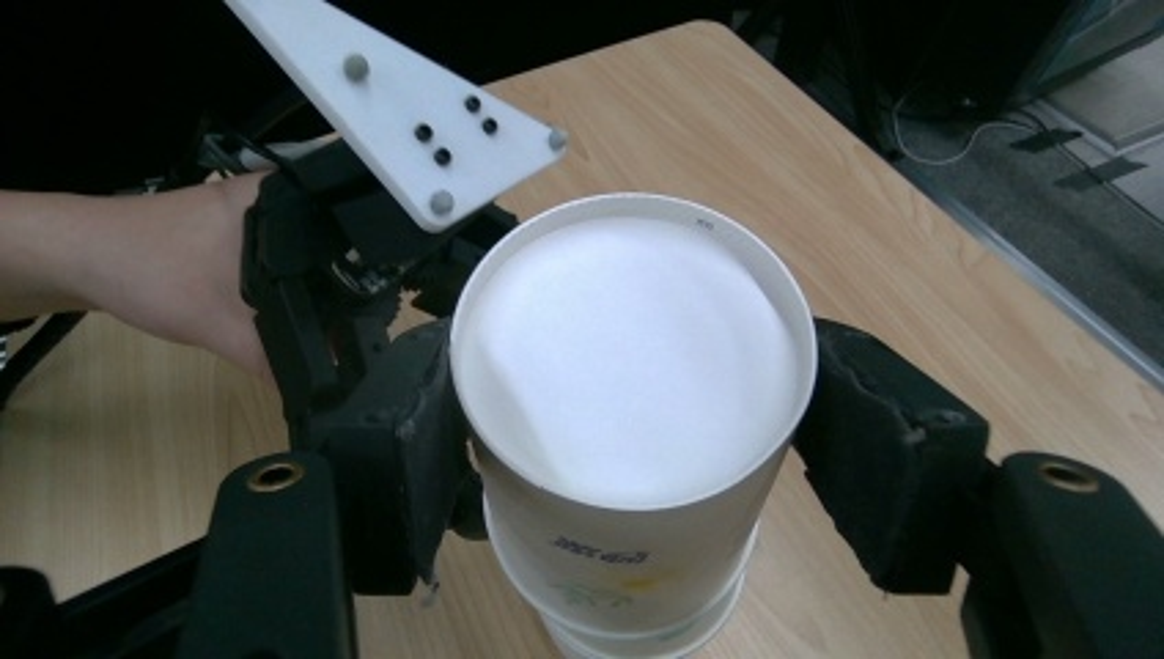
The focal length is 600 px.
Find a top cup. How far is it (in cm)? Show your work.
Position in the image: (632, 413)
Endpoints: (468, 425), (797, 425)
Size in the image = 797 - 468 = 329 px
Real size ≈ 4.4 cm
Depth = focal length * real size / size in the image = 600 * 4.4 / 329 = 8.0 cm
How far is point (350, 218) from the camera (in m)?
0.163
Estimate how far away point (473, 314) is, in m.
0.092
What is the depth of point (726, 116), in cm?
47.5
